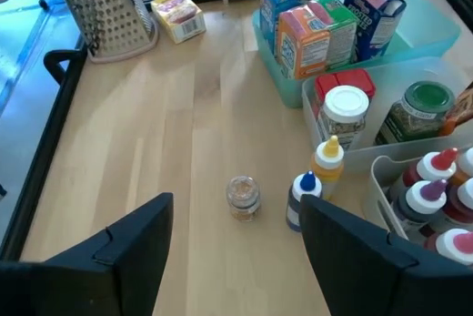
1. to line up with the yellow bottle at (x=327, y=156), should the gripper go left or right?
Right.
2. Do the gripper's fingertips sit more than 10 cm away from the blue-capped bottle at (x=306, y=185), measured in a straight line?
Yes.
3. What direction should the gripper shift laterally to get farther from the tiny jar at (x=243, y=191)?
Left.
